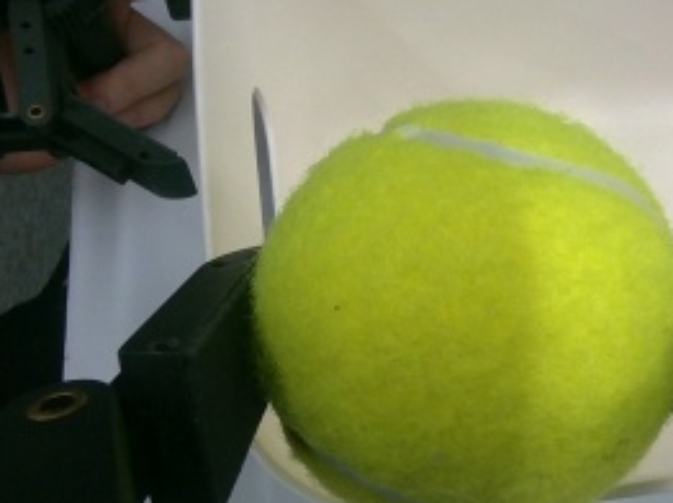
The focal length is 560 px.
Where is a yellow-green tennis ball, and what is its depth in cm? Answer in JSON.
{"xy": [471, 306], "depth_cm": 6.8}
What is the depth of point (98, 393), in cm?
7.1
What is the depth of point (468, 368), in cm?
6.8
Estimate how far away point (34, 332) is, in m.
0.367
